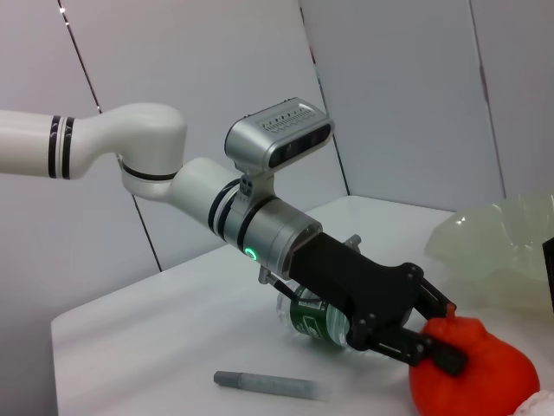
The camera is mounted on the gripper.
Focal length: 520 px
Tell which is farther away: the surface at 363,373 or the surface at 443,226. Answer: The surface at 443,226.
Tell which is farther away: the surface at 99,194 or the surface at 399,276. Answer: The surface at 99,194.
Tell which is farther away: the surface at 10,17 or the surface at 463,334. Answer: The surface at 10,17.
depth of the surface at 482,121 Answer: 69.2 cm.
